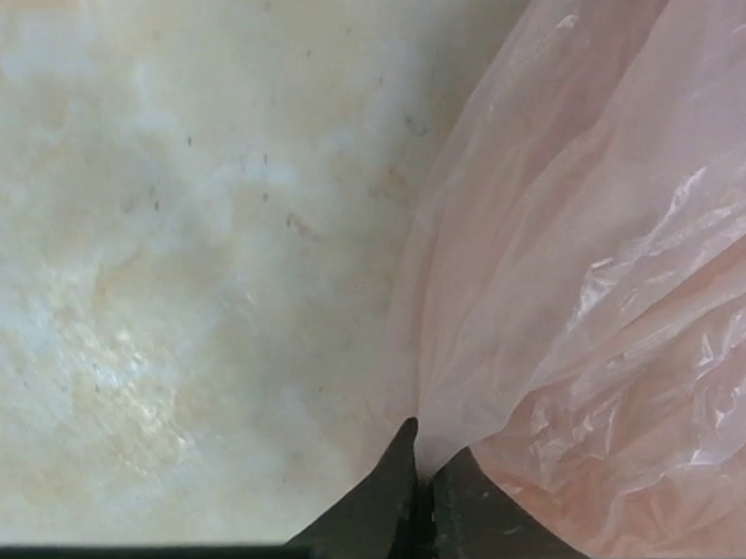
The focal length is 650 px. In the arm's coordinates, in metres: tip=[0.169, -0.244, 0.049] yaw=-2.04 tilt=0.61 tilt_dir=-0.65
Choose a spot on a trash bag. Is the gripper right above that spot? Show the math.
Trash bag: pixel (716, 149)
Going straight down, the gripper lands at: (412, 383)
Error right in the picture ≈ 0.075 m
Error up in the picture ≈ 0.065 m
Picture right, in the arm's axes = (cos(yaw), sin(yaw)) = (cos(-2.04), sin(-2.04)) = (-0.452, -0.892)
Picture up, in the arm's axes = (-sin(yaw), cos(yaw)) = (0.892, -0.452)
Move = error right · picture right + error up · picture up = 0.075 · (-0.452, -0.892) + 0.065 · (0.892, -0.452) = (0.024, -0.096) m
Goal = tip + move = (0.169, -0.244) + (0.024, -0.096) = (0.193, -0.340) m
Distance to move = √(0.024² + (-0.096)²) = 0.099 m
Lined up (within 0.02 m)? 0.099 ≥ 0.02, so no
